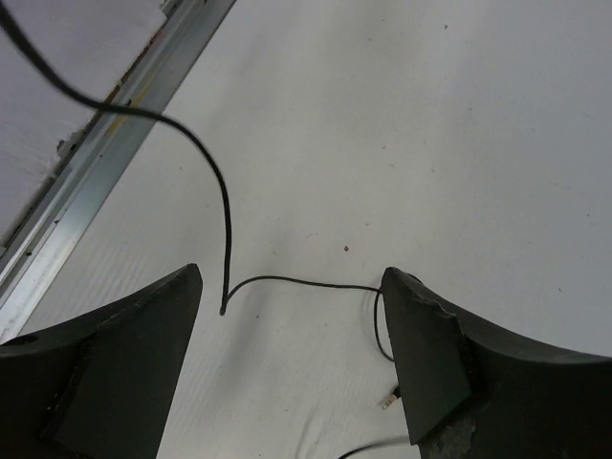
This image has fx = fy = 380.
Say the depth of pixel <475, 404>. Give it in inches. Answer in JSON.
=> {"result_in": 2.9}
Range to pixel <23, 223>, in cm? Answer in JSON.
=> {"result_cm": 26.7}
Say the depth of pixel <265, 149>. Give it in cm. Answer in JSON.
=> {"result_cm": 32.9}
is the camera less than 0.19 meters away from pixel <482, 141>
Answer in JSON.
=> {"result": false}
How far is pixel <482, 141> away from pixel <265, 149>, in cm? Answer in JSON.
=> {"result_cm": 23.4}
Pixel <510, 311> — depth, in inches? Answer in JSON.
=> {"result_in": 13.8}
